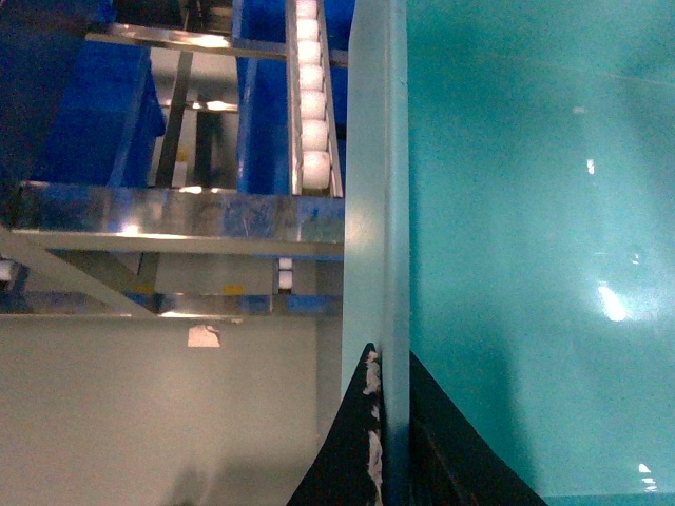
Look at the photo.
The depth of the steel roller rack @ (x=310, y=105) is 36.8 cm.
The depth of the spot at (x=406, y=372) is 7.8 cm.
The depth of the spot at (x=339, y=441) is 6.7 cm.
The depth of the spot at (x=271, y=212) is 30.3 cm.
